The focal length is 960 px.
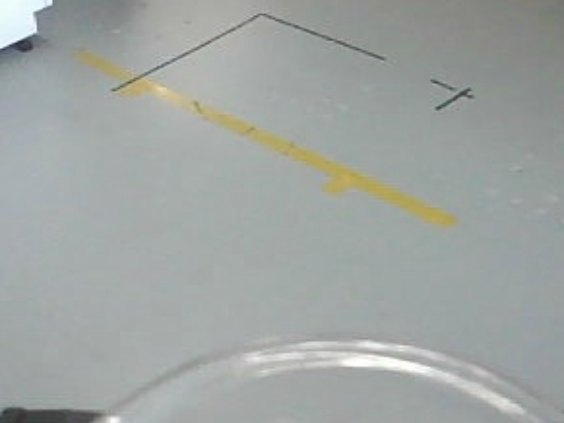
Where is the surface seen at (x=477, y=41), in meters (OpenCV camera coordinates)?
(0.505, -0.438, 2.464)

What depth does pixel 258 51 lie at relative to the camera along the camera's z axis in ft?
7.999

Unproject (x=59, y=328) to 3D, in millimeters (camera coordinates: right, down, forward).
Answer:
(-376, 199, 1650)

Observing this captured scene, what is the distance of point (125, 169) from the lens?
202.6cm

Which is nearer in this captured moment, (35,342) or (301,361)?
(301,361)

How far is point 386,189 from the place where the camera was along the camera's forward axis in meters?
1.954

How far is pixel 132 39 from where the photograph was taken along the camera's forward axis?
2.492 metres

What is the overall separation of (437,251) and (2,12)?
1219mm

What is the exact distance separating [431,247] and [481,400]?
5.571 ft

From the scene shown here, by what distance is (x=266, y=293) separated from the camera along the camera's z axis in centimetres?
171.1

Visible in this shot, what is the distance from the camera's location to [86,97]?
2264mm

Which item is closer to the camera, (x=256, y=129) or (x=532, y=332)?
(x=532, y=332)

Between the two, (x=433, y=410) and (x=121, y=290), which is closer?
(x=433, y=410)

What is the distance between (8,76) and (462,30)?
3.774ft

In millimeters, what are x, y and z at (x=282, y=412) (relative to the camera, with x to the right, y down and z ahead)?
(0, 66, 317)

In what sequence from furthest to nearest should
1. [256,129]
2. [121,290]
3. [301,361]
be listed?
[256,129]
[121,290]
[301,361]

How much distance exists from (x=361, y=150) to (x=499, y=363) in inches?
26.27

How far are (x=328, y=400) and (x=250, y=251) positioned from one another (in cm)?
153.8

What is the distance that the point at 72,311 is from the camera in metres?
1.685

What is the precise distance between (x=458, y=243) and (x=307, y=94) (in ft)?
2.069

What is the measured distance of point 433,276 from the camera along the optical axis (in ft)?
5.692

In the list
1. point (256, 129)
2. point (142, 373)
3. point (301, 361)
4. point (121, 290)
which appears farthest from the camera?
point (256, 129)

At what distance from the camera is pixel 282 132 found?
213.3 cm
